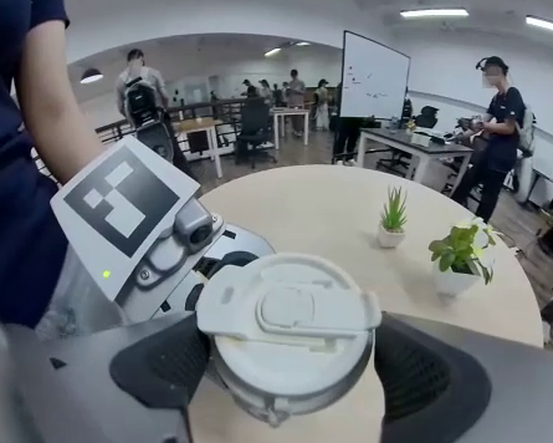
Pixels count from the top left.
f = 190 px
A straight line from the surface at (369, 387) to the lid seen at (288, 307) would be 235 millimeters long.
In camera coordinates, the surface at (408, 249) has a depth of 359 millimeters.
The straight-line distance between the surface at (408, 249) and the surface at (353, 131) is 2031 millimeters.
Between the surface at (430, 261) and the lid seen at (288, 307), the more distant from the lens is the surface at (430, 261).
